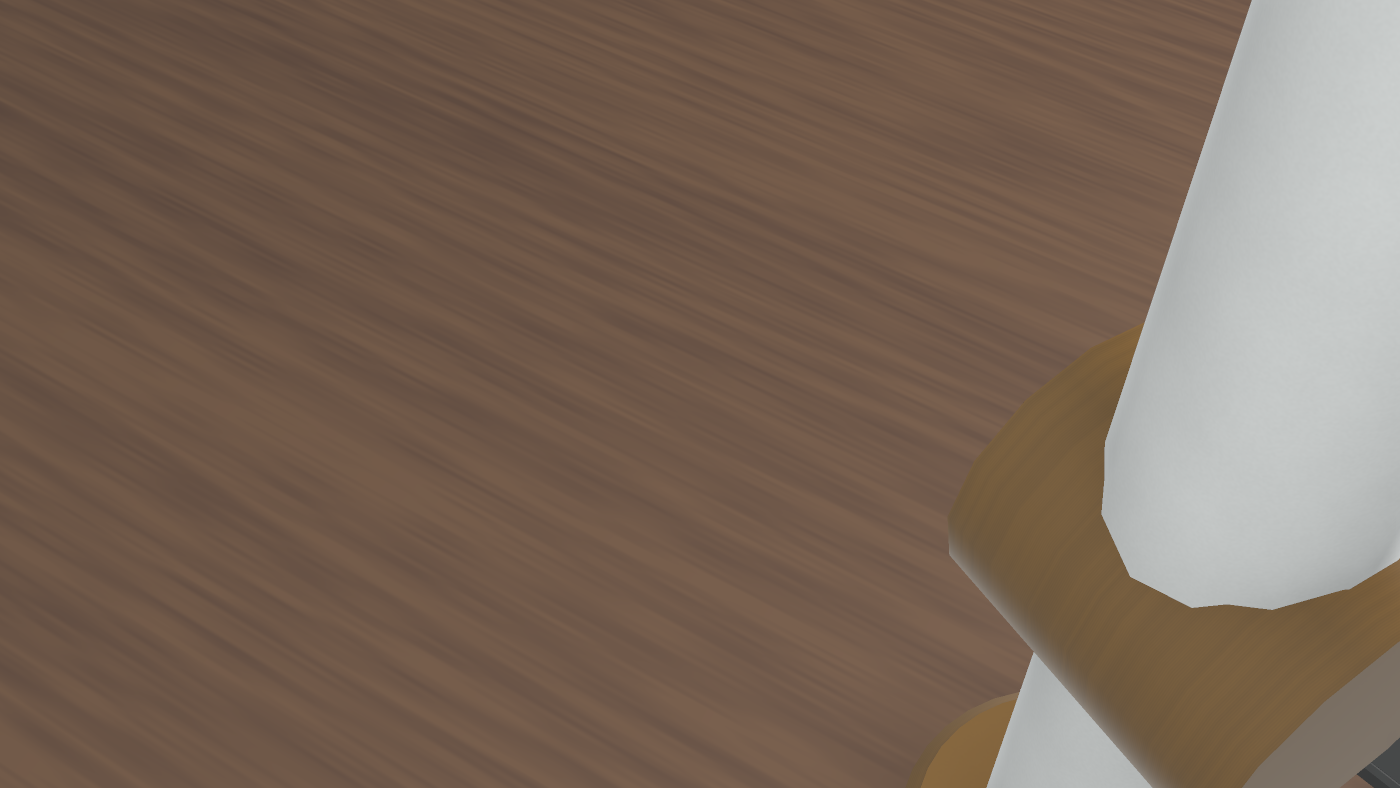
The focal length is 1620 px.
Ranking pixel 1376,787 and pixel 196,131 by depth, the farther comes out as pixel 196,131.
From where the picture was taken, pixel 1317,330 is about 24.5 cm away.
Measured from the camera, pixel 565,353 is 58.9 cm away.
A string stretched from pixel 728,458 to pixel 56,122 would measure 32.3 cm.
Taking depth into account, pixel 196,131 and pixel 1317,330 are 52.5 cm apart.
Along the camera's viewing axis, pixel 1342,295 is 23.9 cm out.
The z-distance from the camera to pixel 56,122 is 66.5 cm.
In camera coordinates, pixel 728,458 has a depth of 55.9 cm.
